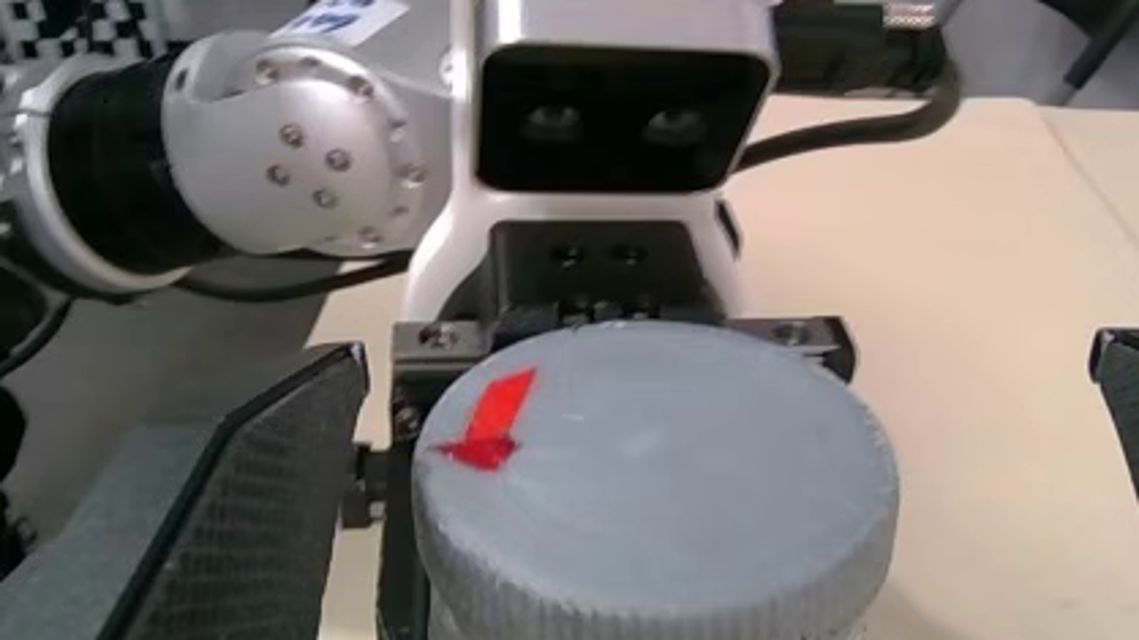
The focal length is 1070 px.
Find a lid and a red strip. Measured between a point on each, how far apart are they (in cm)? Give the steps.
Lid: pixel (660, 502), depth ~ 9.4 cm
Red strip: pixel (486, 448), depth ~ 9.9 cm
Gap in the image plane ~ 1.7 cm
Depth gap = 9.9 - 9.4 = 0.5 cm
Total distance = sqrt(gap in the image plane**2 + depth gap**2) = sqrt(1.7**2 + 0.5**2) = 1.8 cm
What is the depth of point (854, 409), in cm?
10.6
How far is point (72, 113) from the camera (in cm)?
27.0
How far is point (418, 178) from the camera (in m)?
0.250
